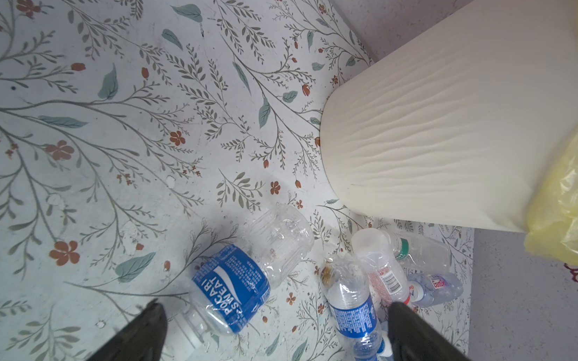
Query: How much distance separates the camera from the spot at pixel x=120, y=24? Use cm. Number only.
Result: 21.4
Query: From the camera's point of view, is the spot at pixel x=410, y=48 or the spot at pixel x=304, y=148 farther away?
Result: spot at pixel x=304, y=148
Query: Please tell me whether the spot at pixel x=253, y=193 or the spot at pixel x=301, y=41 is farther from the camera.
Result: spot at pixel x=301, y=41
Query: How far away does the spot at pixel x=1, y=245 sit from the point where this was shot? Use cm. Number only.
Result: 15.7
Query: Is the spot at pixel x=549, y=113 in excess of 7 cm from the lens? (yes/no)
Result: yes
